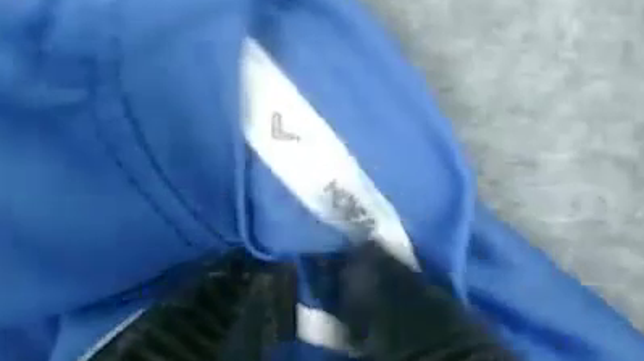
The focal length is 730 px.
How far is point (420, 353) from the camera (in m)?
0.098
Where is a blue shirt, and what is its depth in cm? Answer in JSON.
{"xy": [76, 105], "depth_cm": 11.0}
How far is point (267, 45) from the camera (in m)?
0.106
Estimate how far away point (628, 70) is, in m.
0.114
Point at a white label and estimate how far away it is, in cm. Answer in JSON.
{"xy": [318, 178], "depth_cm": 11.4}
